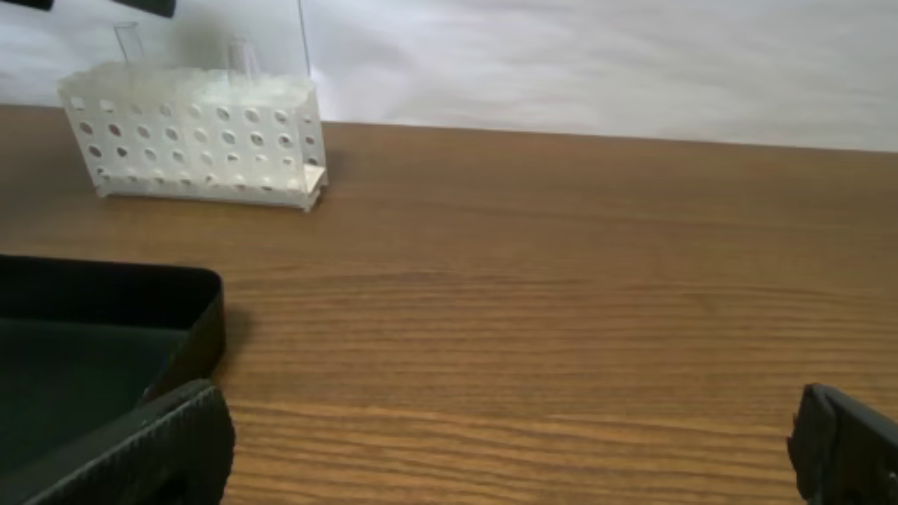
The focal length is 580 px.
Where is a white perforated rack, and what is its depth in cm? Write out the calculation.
Pixel: (189, 134)
Edge pixels: (74, 128), (323, 143)
Apparent span = √((323 - 74)² + (143 - 128)²) = 249 px
True span ≈ 18.6 cm
Depth = focal length × true span / apparent span = 580 × 18.6 / 249 = 43.3 cm
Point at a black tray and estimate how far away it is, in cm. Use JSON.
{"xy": [75, 335], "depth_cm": 34.0}
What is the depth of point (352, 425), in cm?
30.0
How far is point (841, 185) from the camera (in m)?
0.565
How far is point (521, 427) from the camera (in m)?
0.304
